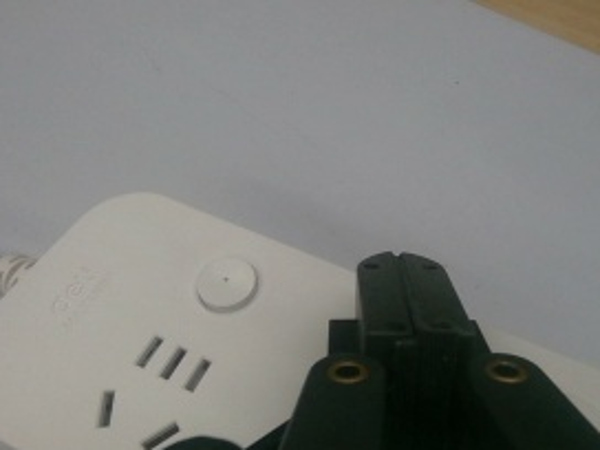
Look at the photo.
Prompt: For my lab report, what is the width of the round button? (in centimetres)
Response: 1.4 centimetres

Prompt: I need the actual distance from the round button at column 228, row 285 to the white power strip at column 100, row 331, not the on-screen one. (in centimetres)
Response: 3.0 centimetres

